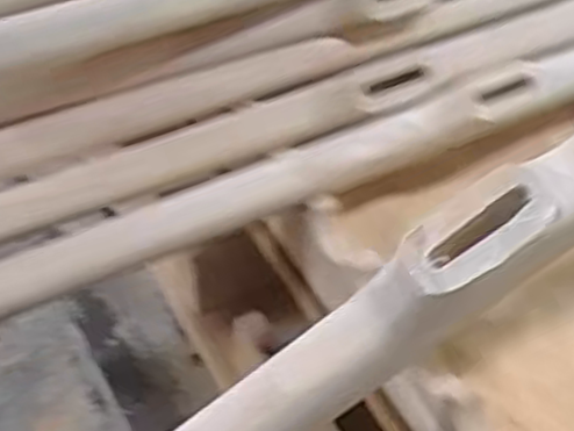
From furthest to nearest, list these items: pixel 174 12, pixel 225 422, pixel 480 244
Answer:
pixel 174 12 > pixel 225 422 > pixel 480 244

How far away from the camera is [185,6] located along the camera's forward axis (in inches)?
20.93

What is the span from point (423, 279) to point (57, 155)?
0.983 feet

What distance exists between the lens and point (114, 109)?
0.553m

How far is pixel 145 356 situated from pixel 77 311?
73 mm

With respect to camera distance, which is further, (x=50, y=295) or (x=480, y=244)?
(x=50, y=295)

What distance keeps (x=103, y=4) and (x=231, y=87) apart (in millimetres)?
115

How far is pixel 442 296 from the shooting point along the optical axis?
12.76 inches

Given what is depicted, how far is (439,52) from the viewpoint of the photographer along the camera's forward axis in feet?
1.880

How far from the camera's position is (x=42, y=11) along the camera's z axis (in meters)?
0.487

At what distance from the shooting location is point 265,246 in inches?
23.97

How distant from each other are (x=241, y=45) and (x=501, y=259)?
1.011 ft

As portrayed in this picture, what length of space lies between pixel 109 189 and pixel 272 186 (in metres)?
0.105

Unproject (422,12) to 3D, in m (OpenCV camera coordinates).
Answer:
(0.100, -0.150, 0.620)

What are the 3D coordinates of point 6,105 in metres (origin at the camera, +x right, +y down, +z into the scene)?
(-0.169, -0.067, 0.511)

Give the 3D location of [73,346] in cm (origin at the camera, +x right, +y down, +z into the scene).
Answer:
(-39.3, 24.2, 155.3)

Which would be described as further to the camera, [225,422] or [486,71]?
[486,71]

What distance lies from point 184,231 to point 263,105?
0.359 ft

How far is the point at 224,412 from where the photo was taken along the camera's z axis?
14.03 inches

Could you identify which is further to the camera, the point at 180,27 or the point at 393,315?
the point at 180,27

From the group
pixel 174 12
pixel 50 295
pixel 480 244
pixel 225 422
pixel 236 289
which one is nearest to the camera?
pixel 480 244

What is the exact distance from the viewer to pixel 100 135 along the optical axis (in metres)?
0.552

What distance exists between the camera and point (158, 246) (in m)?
0.500
